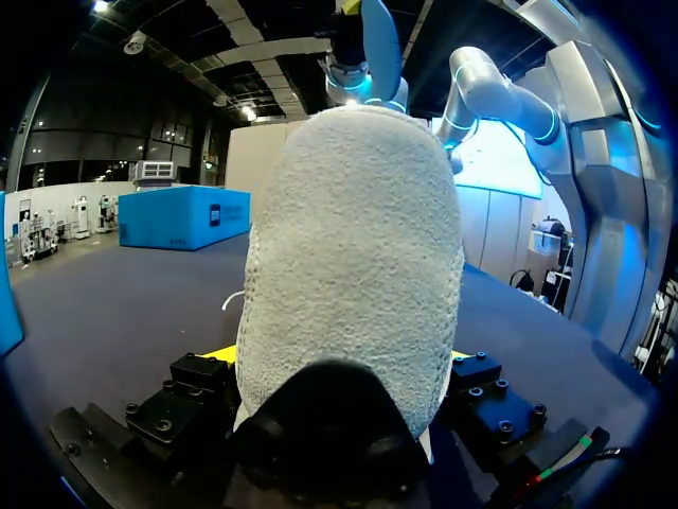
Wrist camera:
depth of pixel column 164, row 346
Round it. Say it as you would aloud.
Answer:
twelve centimetres
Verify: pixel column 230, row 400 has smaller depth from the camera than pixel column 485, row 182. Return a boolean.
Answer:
true
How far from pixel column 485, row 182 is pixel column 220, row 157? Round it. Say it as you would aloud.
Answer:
seven hundred ten centimetres
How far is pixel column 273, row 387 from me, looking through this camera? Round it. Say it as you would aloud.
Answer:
five centimetres
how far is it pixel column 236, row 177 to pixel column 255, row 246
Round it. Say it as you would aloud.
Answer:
two hundred ninety centimetres
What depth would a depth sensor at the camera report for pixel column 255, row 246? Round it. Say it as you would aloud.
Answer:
six centimetres
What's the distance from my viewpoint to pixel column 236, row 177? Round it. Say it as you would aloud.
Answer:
two hundred forty-eight centimetres
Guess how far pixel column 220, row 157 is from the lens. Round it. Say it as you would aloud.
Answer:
five hundred eighty-nine centimetres
